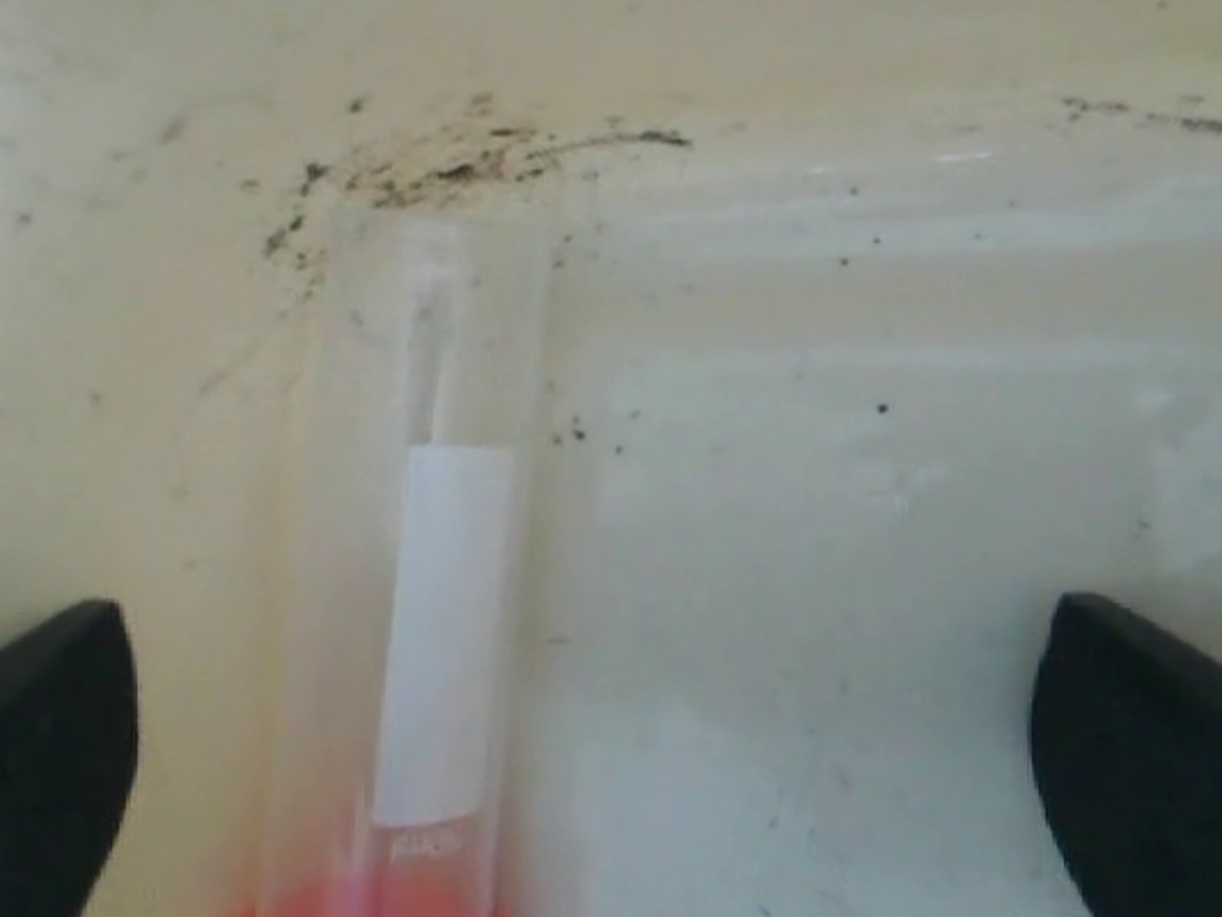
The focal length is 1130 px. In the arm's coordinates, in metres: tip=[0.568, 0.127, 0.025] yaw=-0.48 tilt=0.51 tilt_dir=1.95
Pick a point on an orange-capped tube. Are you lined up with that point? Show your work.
Orange-capped tube: at (429, 636)
Where the gripper would land: (650, 634)
Gap right in the picture ≈ -0.020 m
Gap up in the picture ≈ 0.002 m
Picture right, in the arm's axes = (cos(yaw), sin(yaw)) = (cos(-0.48), sin(-0.48)) = (0.887, -0.462)
Picture up, in the arm's axes = (-sin(yaw), cos(yaw)) = (0.462, 0.887)
Move = gap right × picture right + gap up × picture up = -0.020 × (0.887, -0.462) + 0.002 × (0.462, 0.887) = (-0.017, 0.011) m
Goal = tip + move = (0.568, 0.127) + (-0.017, 0.011) = (0.551, 0.138) m
Distance to move = √((-0.017)² + 0.011²) = 0.02025 m
Lined up (within 0.02 m)? 0.02025 ≥ 0.02, so no
